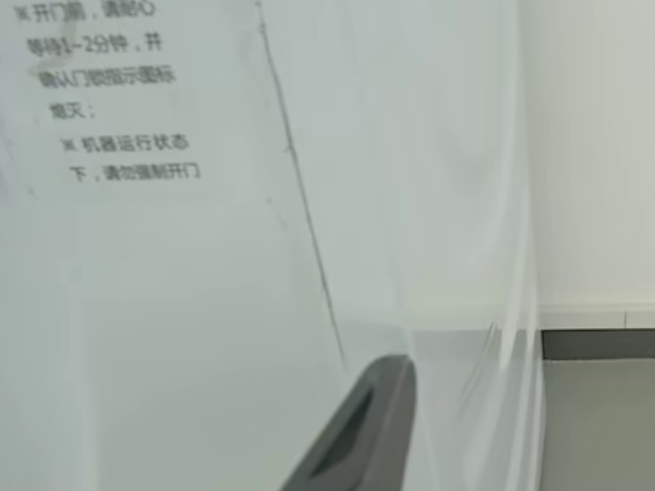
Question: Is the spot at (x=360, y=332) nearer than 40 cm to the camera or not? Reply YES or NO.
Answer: YES

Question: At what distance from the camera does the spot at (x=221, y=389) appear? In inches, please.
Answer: It's about 8.3 in away.

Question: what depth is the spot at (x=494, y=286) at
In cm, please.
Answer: 45.7 cm.

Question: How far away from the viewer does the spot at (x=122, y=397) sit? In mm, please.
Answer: Somewhere near 221 mm.

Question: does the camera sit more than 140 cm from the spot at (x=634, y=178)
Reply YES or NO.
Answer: NO

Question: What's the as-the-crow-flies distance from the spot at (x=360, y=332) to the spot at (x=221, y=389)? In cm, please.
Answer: That's roughly 3.9 cm.

